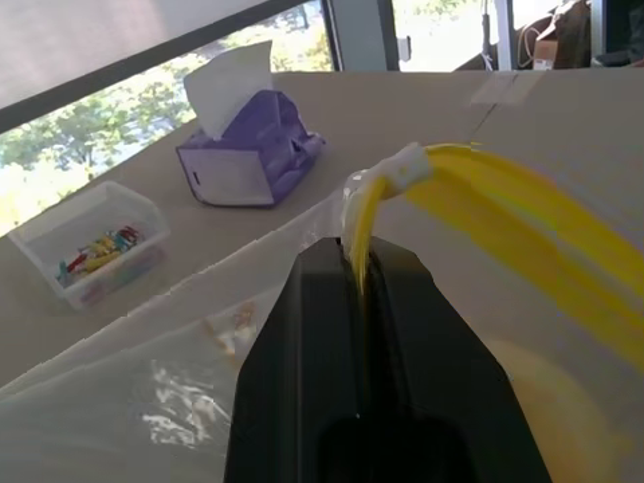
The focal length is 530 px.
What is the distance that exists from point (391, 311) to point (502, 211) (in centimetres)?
5.9

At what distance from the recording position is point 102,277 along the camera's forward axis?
0.41 meters

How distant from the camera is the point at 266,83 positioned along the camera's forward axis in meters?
0.51

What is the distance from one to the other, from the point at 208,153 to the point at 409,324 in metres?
0.42

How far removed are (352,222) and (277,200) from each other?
0.39 m

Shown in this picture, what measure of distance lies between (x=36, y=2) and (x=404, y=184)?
0.77 metres

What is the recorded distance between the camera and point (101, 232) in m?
0.46

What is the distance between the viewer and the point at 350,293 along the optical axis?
0.07 meters

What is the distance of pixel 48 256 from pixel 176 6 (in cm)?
55.6

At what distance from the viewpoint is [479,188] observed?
0.371ft

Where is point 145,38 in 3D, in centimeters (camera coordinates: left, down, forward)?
(27.9, -32.1, 80.1)

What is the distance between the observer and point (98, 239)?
45.5 centimetres

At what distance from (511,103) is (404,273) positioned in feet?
1.75

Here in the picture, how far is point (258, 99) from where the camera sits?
0.49 meters

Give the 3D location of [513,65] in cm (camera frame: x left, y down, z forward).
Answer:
(-55.2, -51.3, 152.8)

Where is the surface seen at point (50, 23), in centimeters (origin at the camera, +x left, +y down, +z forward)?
(37.9, -30.4, 69.7)

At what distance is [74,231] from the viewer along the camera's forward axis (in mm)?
459

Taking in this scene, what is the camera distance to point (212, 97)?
1.510 feet
